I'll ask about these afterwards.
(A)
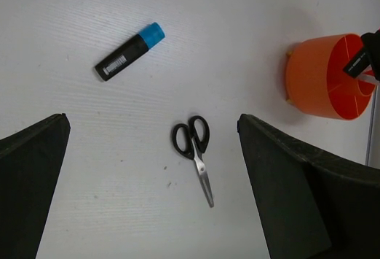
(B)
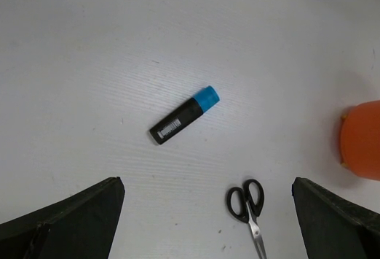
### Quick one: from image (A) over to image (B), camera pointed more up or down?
Up

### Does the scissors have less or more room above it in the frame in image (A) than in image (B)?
Less

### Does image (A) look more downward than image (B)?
Yes

